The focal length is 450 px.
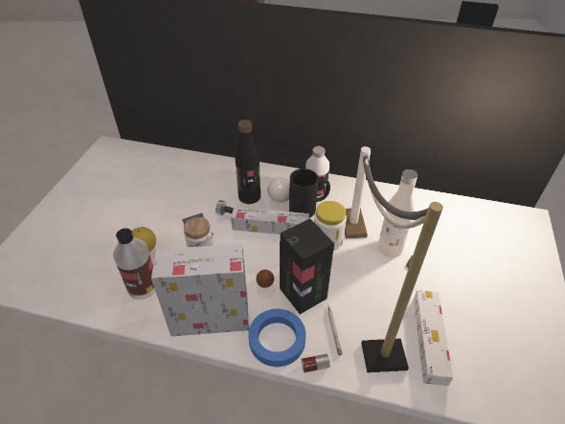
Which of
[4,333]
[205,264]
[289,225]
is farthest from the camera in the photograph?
[4,333]

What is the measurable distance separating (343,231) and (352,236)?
0.216ft

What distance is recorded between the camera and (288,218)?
1070mm

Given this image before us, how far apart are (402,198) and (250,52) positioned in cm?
56.5

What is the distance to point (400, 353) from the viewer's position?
0.862 metres

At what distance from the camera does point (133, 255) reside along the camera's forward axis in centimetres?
87.4

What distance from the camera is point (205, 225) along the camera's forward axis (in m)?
0.977

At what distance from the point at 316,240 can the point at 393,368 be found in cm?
28.0

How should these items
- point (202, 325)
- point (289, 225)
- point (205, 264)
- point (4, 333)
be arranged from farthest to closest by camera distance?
point (4, 333), point (289, 225), point (202, 325), point (205, 264)

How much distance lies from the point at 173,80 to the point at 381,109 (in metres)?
0.597

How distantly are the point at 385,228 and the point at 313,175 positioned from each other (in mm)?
221

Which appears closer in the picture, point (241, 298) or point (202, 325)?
point (241, 298)

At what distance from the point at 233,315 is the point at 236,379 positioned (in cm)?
93.4

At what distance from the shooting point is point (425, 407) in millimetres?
807

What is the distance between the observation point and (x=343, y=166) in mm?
1352

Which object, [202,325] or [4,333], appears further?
[4,333]

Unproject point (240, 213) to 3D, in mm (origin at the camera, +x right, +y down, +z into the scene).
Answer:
(-101, 5, 1080)

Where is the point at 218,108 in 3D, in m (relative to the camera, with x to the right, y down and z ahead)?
(-0.188, -0.306, 1.318)

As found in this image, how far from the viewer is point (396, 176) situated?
4.361 ft

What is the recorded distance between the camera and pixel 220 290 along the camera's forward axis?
80.3cm

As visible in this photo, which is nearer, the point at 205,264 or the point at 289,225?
the point at 205,264

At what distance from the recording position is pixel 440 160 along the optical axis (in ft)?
4.108

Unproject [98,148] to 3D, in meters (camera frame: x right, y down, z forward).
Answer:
(-0.550, -0.188, 1.329)
